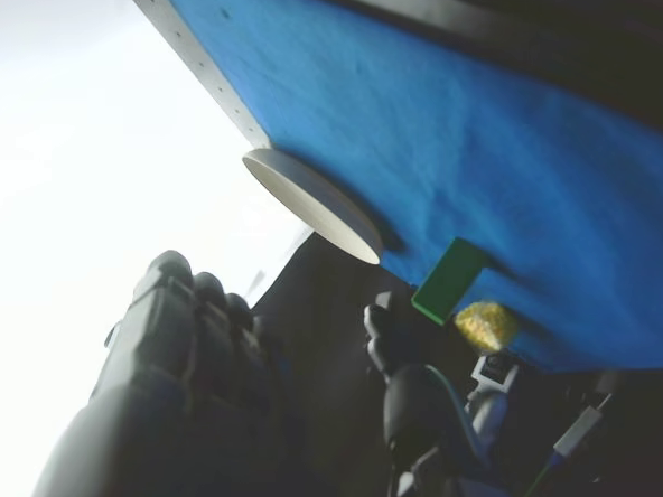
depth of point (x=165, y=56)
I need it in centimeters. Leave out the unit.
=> 30.8
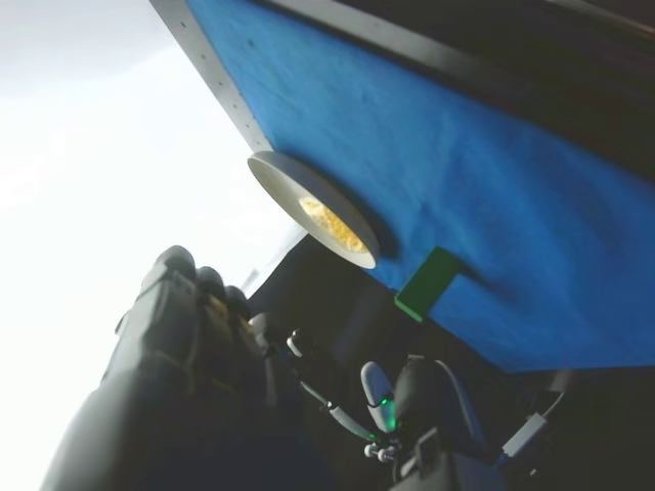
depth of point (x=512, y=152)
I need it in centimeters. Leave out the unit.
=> 14.3
